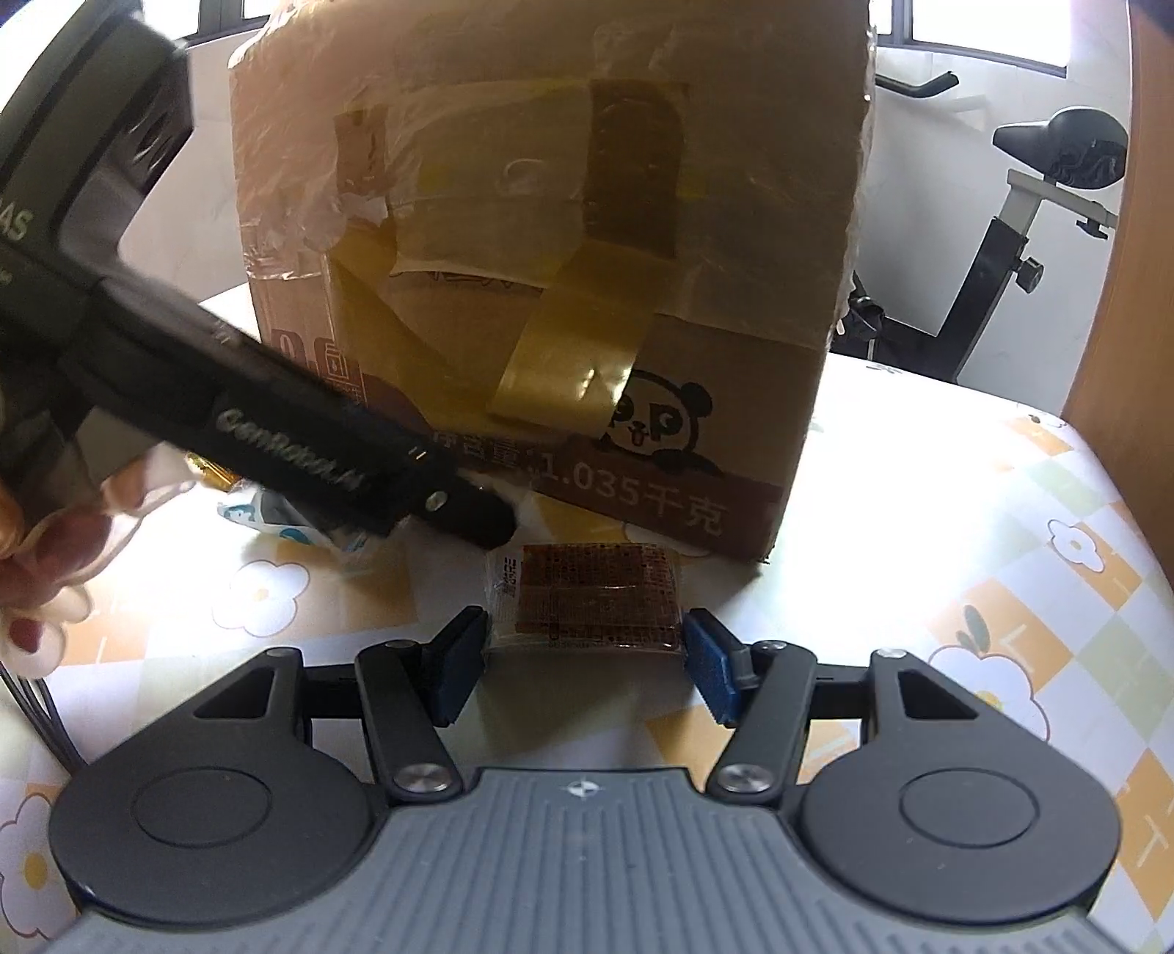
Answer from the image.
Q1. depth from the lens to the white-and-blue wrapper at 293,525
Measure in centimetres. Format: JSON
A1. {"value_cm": 19.1}

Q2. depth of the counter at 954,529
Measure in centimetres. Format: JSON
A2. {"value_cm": 21.4}

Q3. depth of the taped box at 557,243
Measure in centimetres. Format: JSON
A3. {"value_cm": 15.6}

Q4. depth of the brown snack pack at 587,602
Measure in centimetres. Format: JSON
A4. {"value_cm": 14.3}

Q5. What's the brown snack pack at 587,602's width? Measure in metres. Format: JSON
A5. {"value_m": 0.029}

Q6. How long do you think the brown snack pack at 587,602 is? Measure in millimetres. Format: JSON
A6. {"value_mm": 52}

